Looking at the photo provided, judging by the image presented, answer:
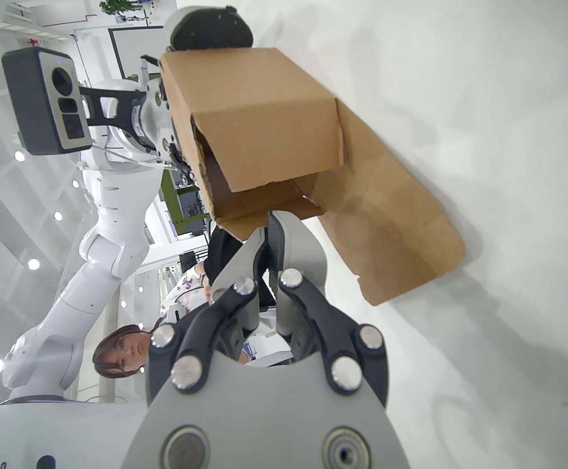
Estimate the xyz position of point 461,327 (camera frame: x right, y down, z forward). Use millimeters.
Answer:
(81, 48, 87)

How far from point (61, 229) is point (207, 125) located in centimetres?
622.4

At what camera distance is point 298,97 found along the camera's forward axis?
0.11 metres

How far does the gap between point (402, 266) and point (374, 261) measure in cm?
2.0

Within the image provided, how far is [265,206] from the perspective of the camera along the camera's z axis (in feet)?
0.57

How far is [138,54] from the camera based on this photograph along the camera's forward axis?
42.74 inches

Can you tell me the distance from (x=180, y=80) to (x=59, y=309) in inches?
21.66

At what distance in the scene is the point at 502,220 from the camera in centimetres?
6.4

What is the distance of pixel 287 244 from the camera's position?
0.310ft

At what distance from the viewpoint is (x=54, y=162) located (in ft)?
14.21

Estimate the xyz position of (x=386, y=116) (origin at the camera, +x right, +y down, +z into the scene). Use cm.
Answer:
(4.8, -4.7, 9.2)

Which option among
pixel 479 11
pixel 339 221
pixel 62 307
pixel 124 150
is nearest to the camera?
pixel 479 11

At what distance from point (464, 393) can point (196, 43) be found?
0.828 ft

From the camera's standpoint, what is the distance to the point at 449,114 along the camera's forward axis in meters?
0.07

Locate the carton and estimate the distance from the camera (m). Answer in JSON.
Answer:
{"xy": [252, 111], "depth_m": 0.099}

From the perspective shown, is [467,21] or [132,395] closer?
[467,21]

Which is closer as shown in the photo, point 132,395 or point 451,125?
point 451,125

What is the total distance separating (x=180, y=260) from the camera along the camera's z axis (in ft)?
16.09
